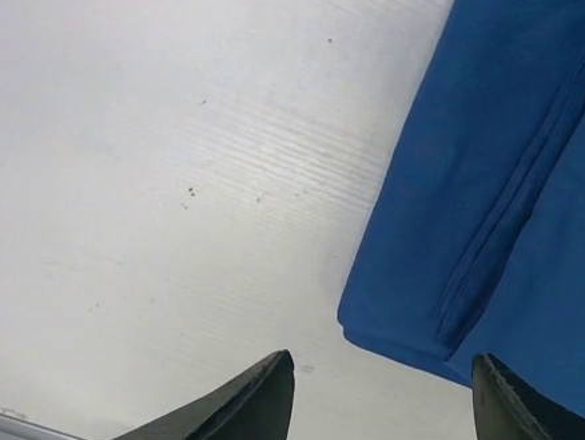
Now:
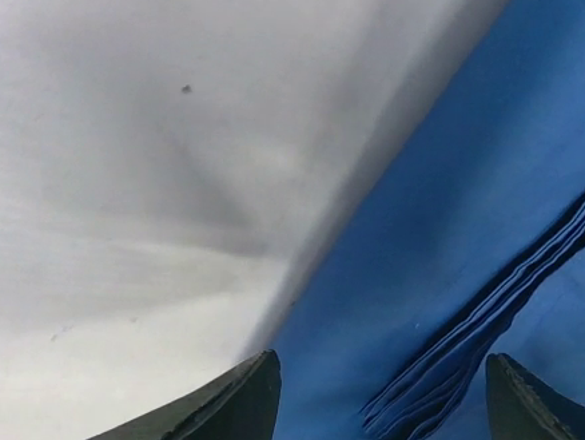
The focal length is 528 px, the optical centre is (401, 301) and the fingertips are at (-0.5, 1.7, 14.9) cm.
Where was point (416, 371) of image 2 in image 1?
[467, 264]
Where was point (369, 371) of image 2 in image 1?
[433, 261]
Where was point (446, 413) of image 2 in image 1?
[483, 312]
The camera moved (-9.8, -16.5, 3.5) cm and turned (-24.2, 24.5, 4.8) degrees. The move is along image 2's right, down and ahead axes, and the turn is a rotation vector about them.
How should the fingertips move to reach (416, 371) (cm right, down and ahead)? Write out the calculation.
Match in image 1: (467, 264)
Lens distortion: small
With the camera's turn undone = (467, 264) rotated by (24.2, -24.5, -4.8) degrees = (210, 11)
Shift in y = 11 - 371 = -360 px
Pixels from centre = 11 - 301 = -290 px
Depth = (focal length · move down - pixels from centre · move ahead) / shift = (528 · (-16.5) - (-290) · 3.5) / (-360) = (-8712 - (-1015)) / (-360) = -7697 / (-360) = 21.4 cm
Right of the camera = (x - centre x) · depth / focal length = (416 - 401) · 21.4 / 528 = 0.6 cm
Down from the camera = (y - centre y) · depth / focal length = (371 - 301) · 21.4 / 528 = 2.8 cm
Offset = (right, down, depth) - fingertips = (0.6, 2.8, 21.4) - (-0.5, 1.7, 14.9) = (1.1, 1.1, 6.5) cm
Would closing now pinch that exact spot? no
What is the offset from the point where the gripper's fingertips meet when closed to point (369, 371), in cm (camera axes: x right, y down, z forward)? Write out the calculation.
Match in image 1: (433, 261)
Lens distortion: small
With the camera's turn undone = (433, 261) rotated by (24.2, -24.5, -4.8) degrees = (166, 5)
Shift in y = 5 - 371 = -366 px
Pixels from centre = 5 - 301 = -296 px
Depth = (focal length · move down - pixels from centre · move ahead) / shift = (528 · (-16.5) - (-296) · 3.5) / (-366) = (-8712 - (-1036)) / (-366) = -7676 / (-366) = 21.0 cm
Right of the camera = (x - centre x) · depth / focal length = (369 - 401) · 21.0 / 528 = -1.3 cm
Down from the camera = (y - centre y) · depth / focal length = (371 - 301) · 21.0 / 528 = 2.8 cm
Offset = (right, down, depth) - fingertips = (-1.3, 2.8, 21.0) - (-0.5, 1.7, 14.9) = (-0.8, 1.1, 6.1) cm
Would closing now pinch that exact spot? no
